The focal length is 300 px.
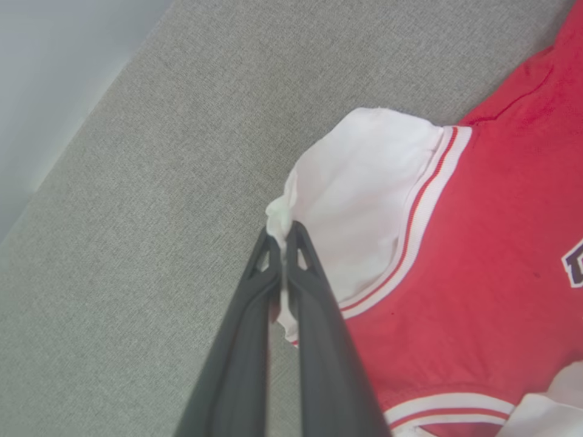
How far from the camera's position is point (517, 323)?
17.4 cm

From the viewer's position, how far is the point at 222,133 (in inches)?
8.05

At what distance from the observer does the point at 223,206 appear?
0.20 m

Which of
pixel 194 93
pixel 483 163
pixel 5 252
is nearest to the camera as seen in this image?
pixel 483 163

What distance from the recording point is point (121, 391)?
216 millimetres

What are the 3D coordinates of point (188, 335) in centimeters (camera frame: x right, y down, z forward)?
(-7.0, 8.0, 20.6)

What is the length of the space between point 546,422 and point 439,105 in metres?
0.20

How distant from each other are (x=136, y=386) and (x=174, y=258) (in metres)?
0.10

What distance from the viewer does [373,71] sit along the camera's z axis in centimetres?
18.6

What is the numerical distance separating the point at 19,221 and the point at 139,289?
13.0 centimetres

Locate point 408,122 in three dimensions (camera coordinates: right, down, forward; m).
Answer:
(0.071, -0.058, 0.176)

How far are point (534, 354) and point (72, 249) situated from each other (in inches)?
12.79

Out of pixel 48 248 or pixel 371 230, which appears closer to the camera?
pixel 371 230

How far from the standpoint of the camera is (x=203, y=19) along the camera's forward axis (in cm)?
21.5

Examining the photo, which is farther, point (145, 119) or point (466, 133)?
point (145, 119)

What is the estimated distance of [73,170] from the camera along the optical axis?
9.13 inches

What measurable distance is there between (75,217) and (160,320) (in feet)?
0.35

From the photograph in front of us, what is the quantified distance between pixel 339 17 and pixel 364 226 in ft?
0.46

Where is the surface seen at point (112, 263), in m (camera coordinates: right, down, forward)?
(-0.131, 0.033, 0.219)

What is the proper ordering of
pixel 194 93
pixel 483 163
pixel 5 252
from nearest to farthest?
pixel 483 163 → pixel 194 93 → pixel 5 252

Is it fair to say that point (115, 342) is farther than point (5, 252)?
No

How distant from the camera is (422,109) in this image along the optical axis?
180 millimetres

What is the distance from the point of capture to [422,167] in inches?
6.95
